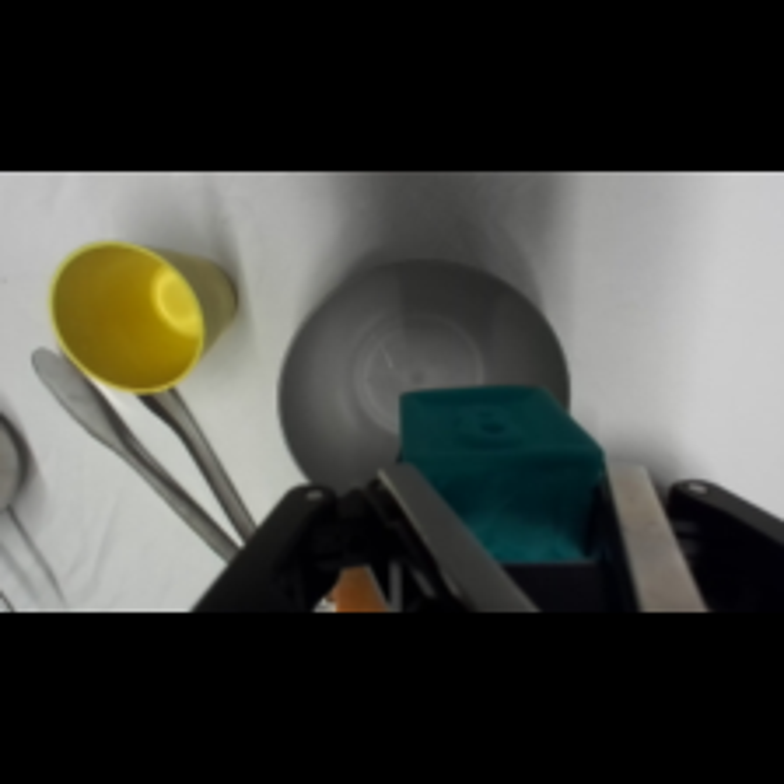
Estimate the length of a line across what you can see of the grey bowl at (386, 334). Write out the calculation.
Real size: about 16.1 cm
Edges: (280, 411), (537, 311)
Apparent size = sqrt((537 - 280)^2 + (411 - 311)^2) = 276 px
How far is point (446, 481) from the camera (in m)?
0.116
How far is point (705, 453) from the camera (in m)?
0.326
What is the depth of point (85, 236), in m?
0.279
